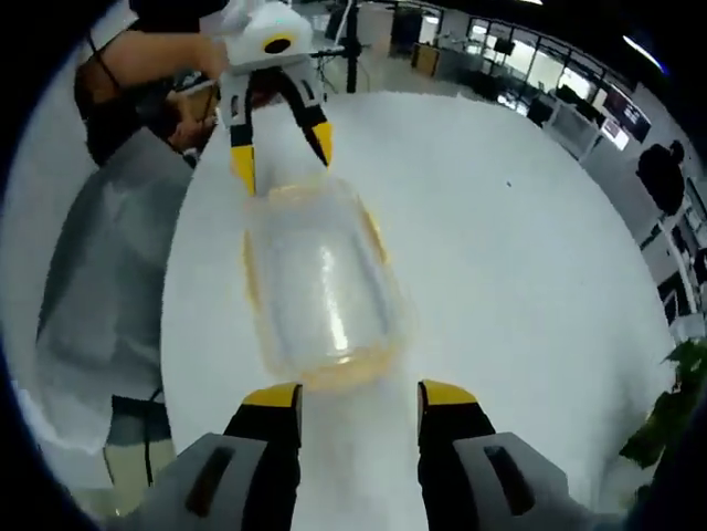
<question>what depth is the surface at x=371, y=341 at
I need it in cm.</question>
<answer>22.3 cm</answer>
<question>Tell me if the surface at x=398, y=409 is beyond 40 cm from the camera. (yes/no)</question>
<answer>No</answer>
<question>Please tell me the depth of the surface at x=398, y=73 as seen from the camera. I need it in cm.</question>
<answer>307.1 cm</answer>
<question>Which is nearer to us in this shot, the surface at x=397, y=137 or the surface at x=197, y=373?</question>
<answer>The surface at x=197, y=373</answer>
